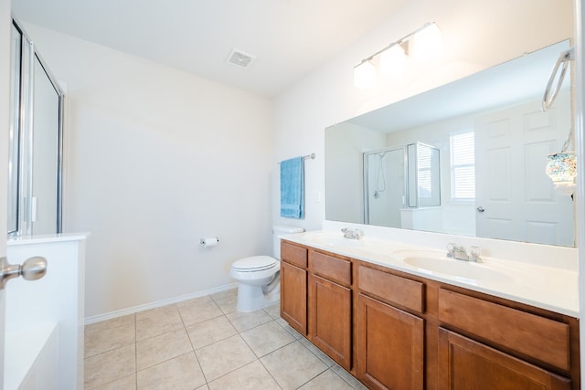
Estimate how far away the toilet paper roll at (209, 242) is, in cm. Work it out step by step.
Edges: (200, 243), (219, 241)
Actual span: about 20.7 cm
Apparent span = sqrt((219 - 200)^2 + (243 - 241)^2) = 19 px
Focal length: about 230 px
Distance from the camera = focal length * actual span / apparent span = 230 * 20.7 / 19 = 250.6 cm
